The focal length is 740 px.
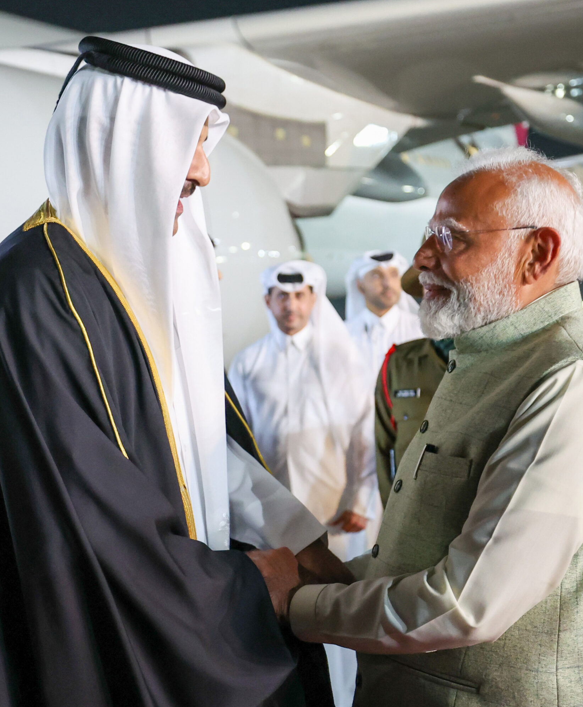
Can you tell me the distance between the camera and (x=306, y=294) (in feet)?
10.9

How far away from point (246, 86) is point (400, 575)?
12.6ft

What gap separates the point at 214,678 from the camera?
3.36 feet

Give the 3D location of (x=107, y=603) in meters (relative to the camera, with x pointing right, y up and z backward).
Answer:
(-0.25, -0.33, -0.98)

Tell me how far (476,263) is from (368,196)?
420cm

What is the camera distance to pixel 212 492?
1275 millimetres

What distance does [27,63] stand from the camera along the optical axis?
3740 mm

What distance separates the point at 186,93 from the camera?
48.9 inches

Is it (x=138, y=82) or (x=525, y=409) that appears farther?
(x=138, y=82)

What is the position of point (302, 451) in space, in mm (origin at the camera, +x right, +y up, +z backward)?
(47, -405, -3030)

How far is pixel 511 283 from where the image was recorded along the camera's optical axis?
3.77 feet

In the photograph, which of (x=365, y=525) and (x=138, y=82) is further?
(x=365, y=525)

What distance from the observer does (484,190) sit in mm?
1165

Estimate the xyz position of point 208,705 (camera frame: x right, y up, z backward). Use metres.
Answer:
(-0.12, -0.50, -1.03)

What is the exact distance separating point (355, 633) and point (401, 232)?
14.8ft

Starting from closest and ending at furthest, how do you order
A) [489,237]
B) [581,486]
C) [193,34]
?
[581,486] → [489,237] → [193,34]

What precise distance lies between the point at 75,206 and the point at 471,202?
2.08ft

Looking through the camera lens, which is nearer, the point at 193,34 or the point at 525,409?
the point at 525,409

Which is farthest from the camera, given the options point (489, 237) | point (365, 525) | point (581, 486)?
point (365, 525)

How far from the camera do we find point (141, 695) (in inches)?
38.6

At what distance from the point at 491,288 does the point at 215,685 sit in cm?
72

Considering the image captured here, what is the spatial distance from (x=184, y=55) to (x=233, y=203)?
3.01ft

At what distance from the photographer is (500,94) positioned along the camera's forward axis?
4.89 metres
